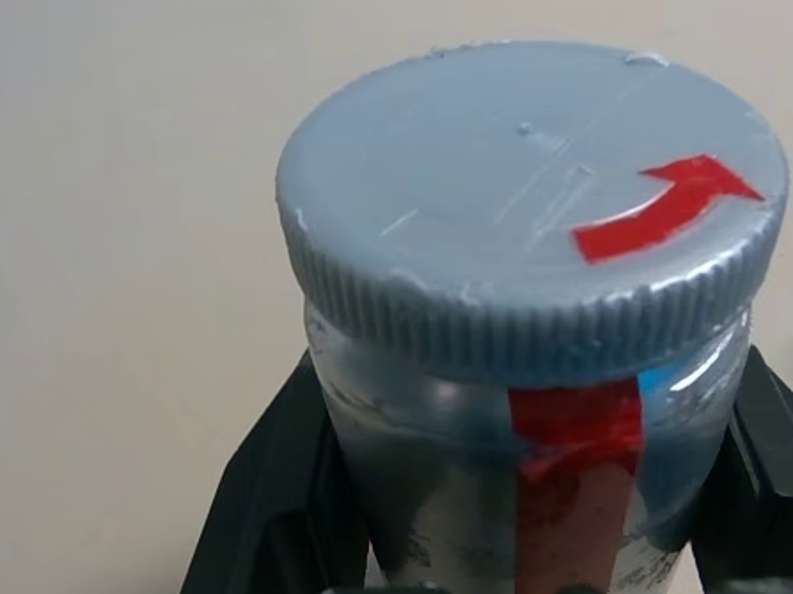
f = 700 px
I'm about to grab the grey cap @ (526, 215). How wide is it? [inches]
1.8 in.

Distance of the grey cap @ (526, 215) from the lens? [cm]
6.3 cm.

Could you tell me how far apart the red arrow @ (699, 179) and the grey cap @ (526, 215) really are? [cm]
1.7 cm.

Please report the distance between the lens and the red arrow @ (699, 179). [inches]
2.6 in.

